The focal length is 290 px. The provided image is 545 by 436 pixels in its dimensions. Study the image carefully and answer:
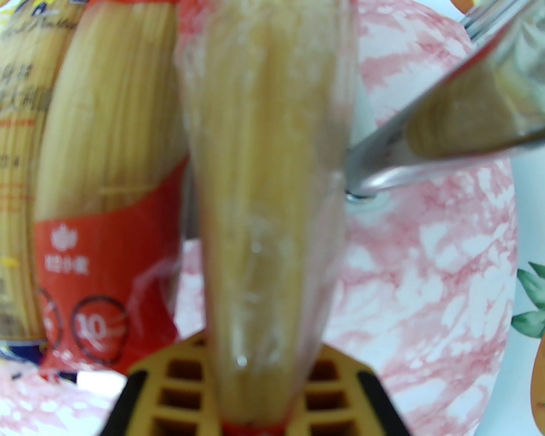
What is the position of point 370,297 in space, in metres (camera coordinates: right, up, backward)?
(0.089, -0.071, -0.200)

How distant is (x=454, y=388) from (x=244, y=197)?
13.58 inches

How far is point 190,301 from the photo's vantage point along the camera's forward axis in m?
0.185

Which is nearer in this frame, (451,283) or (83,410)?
(83,410)

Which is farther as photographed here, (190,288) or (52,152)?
(190,288)

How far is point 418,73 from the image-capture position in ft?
0.769

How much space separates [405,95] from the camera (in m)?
0.227

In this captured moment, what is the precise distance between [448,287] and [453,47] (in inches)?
11.89

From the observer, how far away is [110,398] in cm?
16.6

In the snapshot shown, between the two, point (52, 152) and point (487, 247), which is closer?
point (52, 152)

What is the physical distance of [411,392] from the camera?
194 mm

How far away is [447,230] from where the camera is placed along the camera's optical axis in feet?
0.707

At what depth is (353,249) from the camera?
7.98 inches

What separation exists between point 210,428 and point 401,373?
235 millimetres

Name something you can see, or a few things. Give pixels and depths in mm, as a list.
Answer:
- red pack [264,191]: 44 mm

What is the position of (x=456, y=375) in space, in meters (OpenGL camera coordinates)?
(0.223, -0.187, -0.202)

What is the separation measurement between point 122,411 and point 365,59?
0.291 m

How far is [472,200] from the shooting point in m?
0.224
